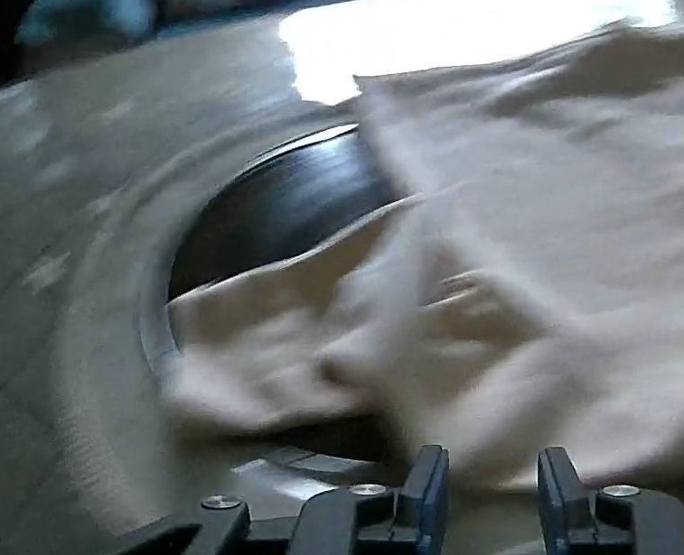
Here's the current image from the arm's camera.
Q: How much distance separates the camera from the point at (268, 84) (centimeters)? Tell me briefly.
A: In camera coordinates, the point at (268, 84) has a depth of 45.8 centimeters.
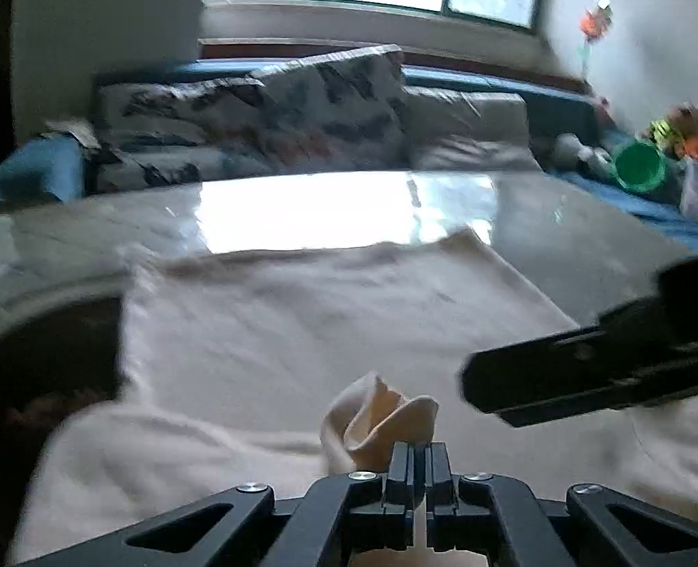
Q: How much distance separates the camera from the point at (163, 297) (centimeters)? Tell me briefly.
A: In camera coordinates, the point at (163, 297) has a depth of 32.8 centimeters.
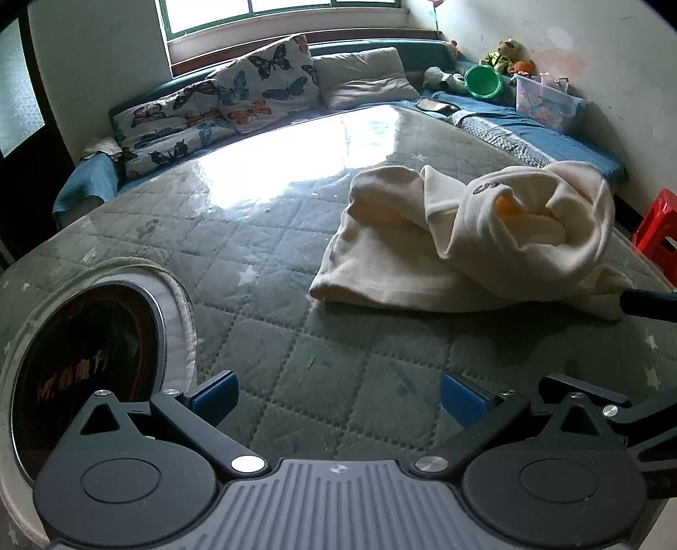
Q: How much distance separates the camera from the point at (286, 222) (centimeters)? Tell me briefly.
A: In camera coordinates, the point at (286, 222) has a depth of 31.2 centimeters.
